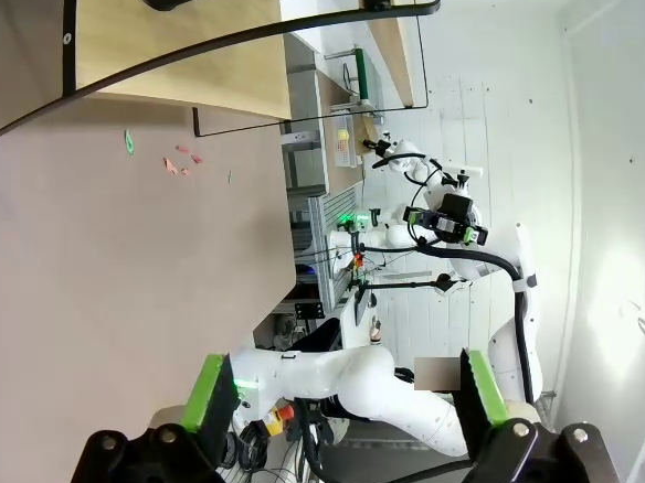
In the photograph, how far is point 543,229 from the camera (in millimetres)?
3006

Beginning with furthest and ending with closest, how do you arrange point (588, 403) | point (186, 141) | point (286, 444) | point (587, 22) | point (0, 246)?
point (588, 403)
point (587, 22)
point (286, 444)
point (186, 141)
point (0, 246)

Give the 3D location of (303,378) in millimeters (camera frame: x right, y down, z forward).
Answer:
(-43, 310, 868)

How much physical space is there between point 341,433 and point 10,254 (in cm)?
346.8

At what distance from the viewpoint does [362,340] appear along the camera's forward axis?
251.6cm

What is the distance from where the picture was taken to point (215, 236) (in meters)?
0.662

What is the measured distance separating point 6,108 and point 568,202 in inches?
138.76

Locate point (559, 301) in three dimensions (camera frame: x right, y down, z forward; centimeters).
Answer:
(211.1, 53.1, 311.7)

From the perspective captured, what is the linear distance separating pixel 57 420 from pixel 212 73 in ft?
1.249

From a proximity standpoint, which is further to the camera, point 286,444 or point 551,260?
point 551,260

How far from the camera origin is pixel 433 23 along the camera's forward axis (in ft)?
9.094

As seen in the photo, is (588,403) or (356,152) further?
(588,403)

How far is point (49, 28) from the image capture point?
1.009 ft

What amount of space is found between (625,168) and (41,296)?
289.2 centimetres

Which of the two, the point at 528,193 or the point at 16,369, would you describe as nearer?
the point at 16,369

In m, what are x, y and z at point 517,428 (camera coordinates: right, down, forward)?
(0.052, 0.049, 0.089)

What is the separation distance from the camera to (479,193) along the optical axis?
302.4 cm

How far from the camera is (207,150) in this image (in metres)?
0.640

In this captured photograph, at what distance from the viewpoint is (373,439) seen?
3.286 meters

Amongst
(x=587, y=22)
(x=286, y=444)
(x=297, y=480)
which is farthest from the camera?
(x=587, y=22)

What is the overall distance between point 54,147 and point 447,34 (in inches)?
123.43

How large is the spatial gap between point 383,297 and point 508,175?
149.7 centimetres

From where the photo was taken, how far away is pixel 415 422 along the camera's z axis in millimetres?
780
